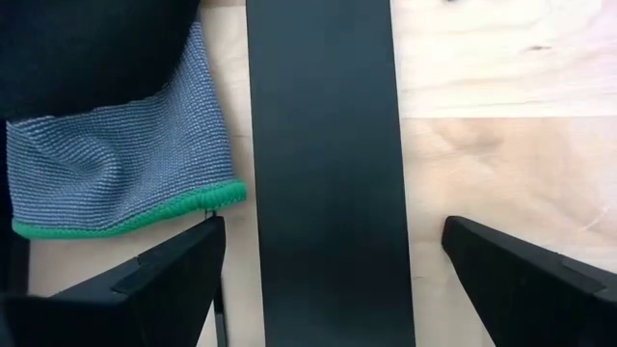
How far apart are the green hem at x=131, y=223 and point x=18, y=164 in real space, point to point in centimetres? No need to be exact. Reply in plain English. I'd say 4 centimeters.
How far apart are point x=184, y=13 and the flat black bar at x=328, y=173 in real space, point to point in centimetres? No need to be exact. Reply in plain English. I'd say 7 centimeters.
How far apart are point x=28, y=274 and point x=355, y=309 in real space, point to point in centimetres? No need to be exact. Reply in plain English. I'd say 13 centimeters.
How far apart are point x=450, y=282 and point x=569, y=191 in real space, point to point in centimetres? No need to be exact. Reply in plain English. I'd say 5 centimeters.
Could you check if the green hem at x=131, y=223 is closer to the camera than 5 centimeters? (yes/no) No
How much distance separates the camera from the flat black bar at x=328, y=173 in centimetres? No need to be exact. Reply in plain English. Roughly 11 centimeters from the viewpoint.
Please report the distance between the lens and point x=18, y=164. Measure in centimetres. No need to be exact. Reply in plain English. I'd say 10 centimeters.
